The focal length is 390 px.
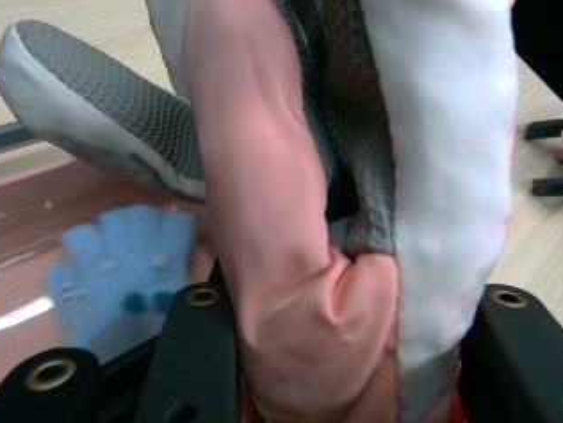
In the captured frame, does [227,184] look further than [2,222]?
No

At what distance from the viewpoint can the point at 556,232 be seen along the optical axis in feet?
1.35

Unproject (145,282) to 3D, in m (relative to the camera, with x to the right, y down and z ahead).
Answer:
(-0.082, 0.043, 0.237)

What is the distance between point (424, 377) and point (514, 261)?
0.37 m

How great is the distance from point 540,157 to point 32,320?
1.778 feet

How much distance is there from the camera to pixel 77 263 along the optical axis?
236 millimetres

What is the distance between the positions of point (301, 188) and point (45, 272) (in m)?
0.24

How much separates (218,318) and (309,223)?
0.94 inches

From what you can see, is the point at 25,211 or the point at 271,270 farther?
the point at 25,211

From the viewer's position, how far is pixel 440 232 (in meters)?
0.06

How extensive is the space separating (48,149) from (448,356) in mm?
296

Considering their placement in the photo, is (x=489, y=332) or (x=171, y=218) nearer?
(x=489, y=332)

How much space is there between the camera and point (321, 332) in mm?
63

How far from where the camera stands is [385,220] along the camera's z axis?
0.209 ft

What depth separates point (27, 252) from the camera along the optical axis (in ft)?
0.80

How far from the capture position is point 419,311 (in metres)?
0.06

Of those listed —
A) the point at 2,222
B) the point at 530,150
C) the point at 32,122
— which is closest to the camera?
the point at 32,122

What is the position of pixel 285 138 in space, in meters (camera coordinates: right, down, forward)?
(0.001, -0.012, 0.063)

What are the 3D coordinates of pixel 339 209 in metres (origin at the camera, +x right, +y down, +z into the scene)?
(0.012, 0.000, 0.080)

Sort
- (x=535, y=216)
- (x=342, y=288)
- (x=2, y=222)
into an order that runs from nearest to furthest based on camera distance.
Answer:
(x=342, y=288)
(x=2, y=222)
(x=535, y=216)

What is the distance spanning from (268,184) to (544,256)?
432 mm

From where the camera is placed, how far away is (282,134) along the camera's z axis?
63 millimetres

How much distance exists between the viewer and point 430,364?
0.219ft
